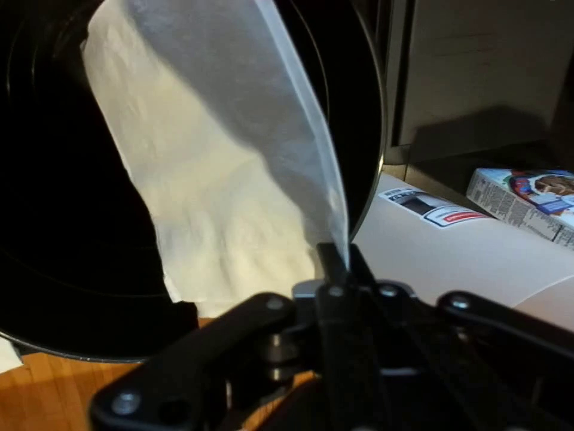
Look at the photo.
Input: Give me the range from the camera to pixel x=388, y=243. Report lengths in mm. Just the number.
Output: 465
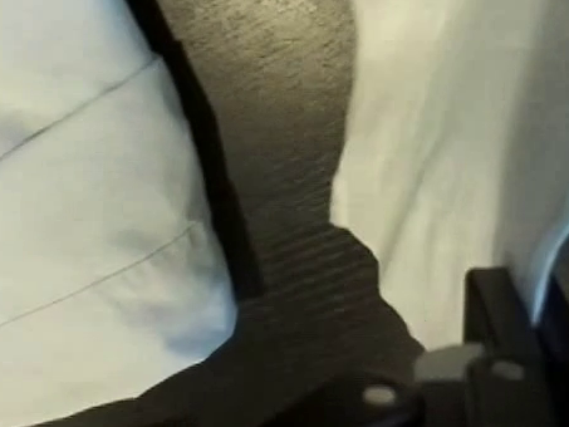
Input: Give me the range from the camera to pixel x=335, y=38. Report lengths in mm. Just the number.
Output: 293
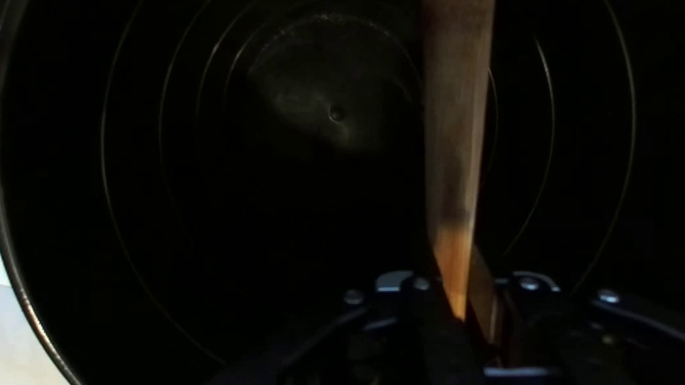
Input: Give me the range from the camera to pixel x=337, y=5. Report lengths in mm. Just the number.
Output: 394
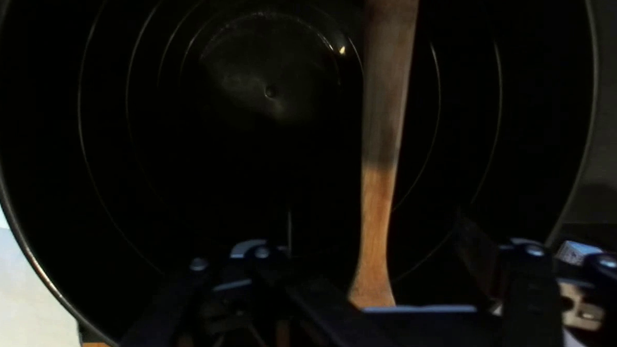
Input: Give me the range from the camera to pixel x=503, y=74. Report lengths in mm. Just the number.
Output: 239
